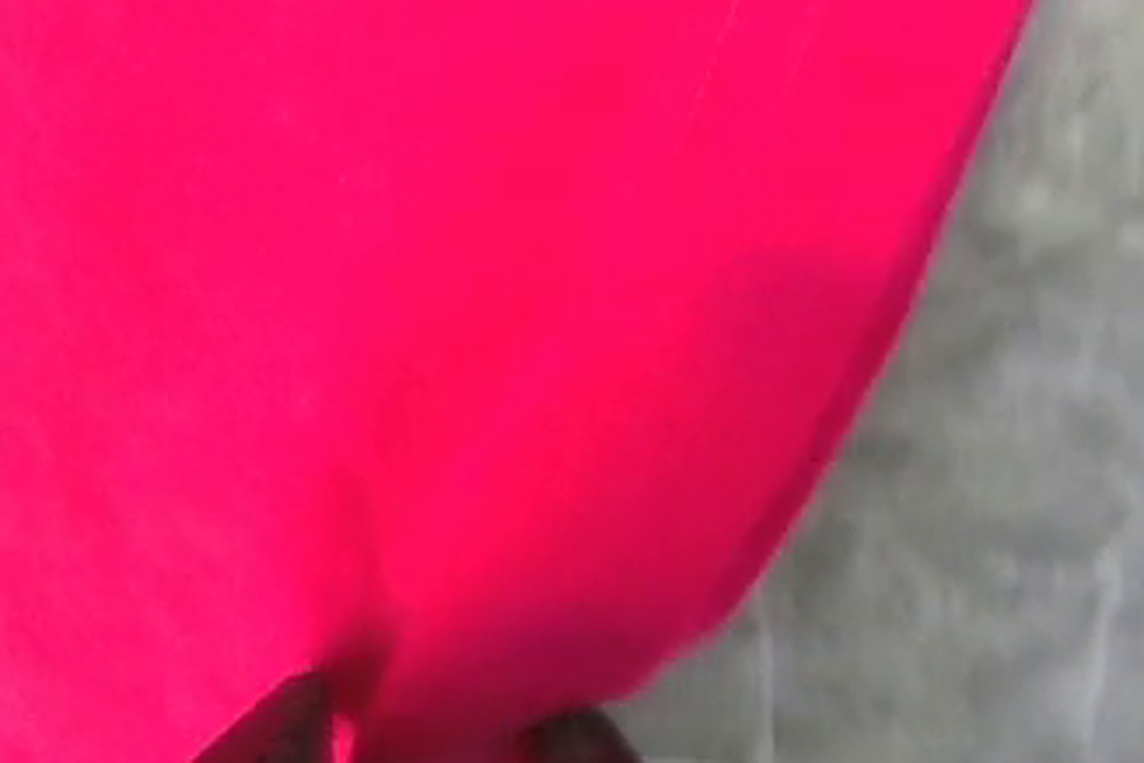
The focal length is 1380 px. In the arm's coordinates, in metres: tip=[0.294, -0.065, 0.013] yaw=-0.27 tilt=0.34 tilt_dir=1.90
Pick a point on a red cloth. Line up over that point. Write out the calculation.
Red cloth: pixel (26, 229)
Going straight down, the gripper lands at: (430, 710)
Gap right in the image ≈ -0.038 m
Gap up in the image ≈ 0.051 m
Image right, in the arm's axes = (cos(yaw), sin(yaw)) = (cos(-0.27), sin(-0.27)) = (0.964, -0.267)
Image up, in the arm's axes = (-sin(yaw), cos(yaw)) = (0.267, 0.964)
Move = gap right × image right + gap up × image up = -0.038 × (0.964, -0.267) + 0.051 × (0.267, 0.964) = (-0.023, 0.059) m
Goal = tip + move = (0.294, -0.065) + (-0.023, 0.059) = (0.271, -0.006) m
Distance to move = √((-0.023)² + 0.059²) = 0.063 m
Lined up to begin with (within 0.02 m)? 0.063 ≥ 0.02, so no
